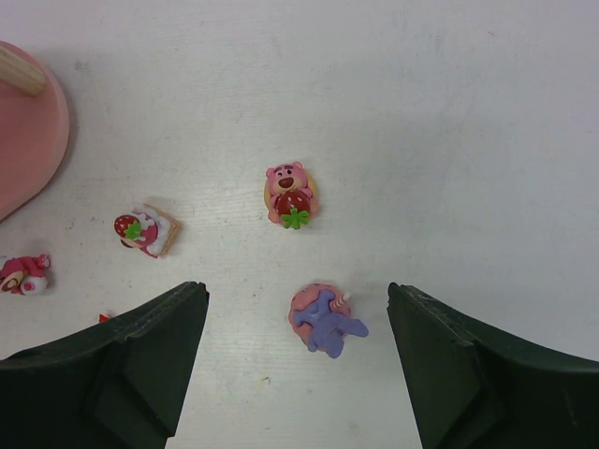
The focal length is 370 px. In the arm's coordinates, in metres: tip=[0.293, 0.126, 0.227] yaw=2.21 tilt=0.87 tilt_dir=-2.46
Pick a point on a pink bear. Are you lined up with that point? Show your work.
Pink bear: pixel (291, 194)
Going straight down, the gripper lands at: (305, 241)
Gap right in the image ≈ -0.012 m
Gap up in the image ≈ 0.045 m
Image right, in the arm's axes = (cos(yaw), sin(yaw)) = (cos(2.21), sin(2.21)) = (-0.597, 0.803)
Image up, in the arm's axes = (-sin(yaw), cos(yaw)) = (-0.803, -0.597)
Move = gap right × image right + gap up × image up = -0.012 × (-0.597, 0.803) + 0.045 × (-0.803, -0.597) = (-0.029, -0.037) m
Target = tip + move = (0.293, 0.126) + (-0.029, -0.037) = (0.264, 0.089) m
Length of the move = √((-0.029)² + (-0.037)²) = 0.047 m
Lined up (within 0.02 m)? 0.047 ≥ 0.02, so no
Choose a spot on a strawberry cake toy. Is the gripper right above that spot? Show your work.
Strawberry cake toy: pixel (145, 230)
Going straight down, the gripper lands at: (305, 241)
Gap right in the image ≈ -0.143 m
Gap up in the image ≈ 0.012 m
Image right, in the arm's axes = (cos(yaw), sin(yaw)) = (cos(2.21), sin(2.21)) = (-0.597, 0.803)
Image up, in the arm's axes = (-sin(yaw), cos(yaw)) = (-0.803, -0.597)
Move = gap right × image right + gap up × image up = -0.143 × (-0.597, 0.803) + 0.012 × (-0.803, -0.597) = (0.076, -0.122) m
Target = tip + move = (0.293, 0.126) + (0.076, -0.122) = (0.369, 0.004) m
Length of the move = √(0.076² + (-0.122)²) = 0.144 m
Lined up (within 0.02 m)? 0.144 ≥ 0.02, so no
